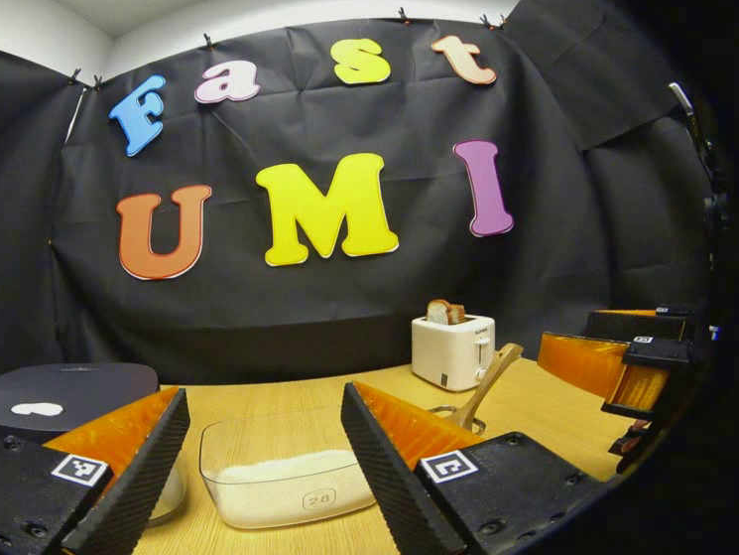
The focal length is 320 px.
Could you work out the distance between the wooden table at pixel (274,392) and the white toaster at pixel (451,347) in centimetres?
The distance of the wooden table at pixel (274,392) from the white toaster at pixel (451,347) is about 41.5 cm.
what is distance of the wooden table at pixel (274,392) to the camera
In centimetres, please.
The picture puts the wooden table at pixel (274,392) at a depth of 67.6 cm.
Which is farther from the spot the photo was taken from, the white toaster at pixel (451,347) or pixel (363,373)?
In terms of distance to the camera, between the white toaster at pixel (451,347) and pixel (363,373) the larger belongs to pixel (363,373).
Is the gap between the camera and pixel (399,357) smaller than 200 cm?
Yep
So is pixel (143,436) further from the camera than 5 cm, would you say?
Yep
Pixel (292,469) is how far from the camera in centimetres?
In this image, the depth of pixel (292,469) is roughly 36.1 cm.
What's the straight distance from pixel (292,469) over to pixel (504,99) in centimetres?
Pixel (292,469) and pixel (504,99) are 111.0 cm apart.
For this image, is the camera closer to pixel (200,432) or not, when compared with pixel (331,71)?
Yep
